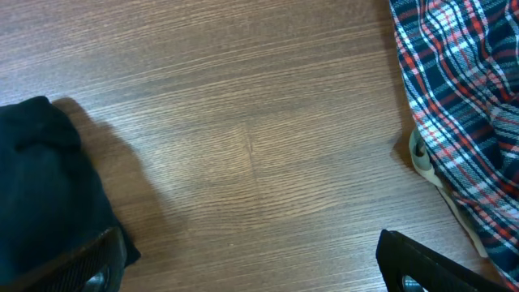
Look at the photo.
* **the plaid shirt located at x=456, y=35 side-to-side offset relative to the gripper (millimeters; count left as positive):** -186
* **gripper-frame vertical shift to the plaid shirt (millimeters; use signs: + is up):** 64
* **TCP to the plaid shirt along tool axis (millimeters):** 194
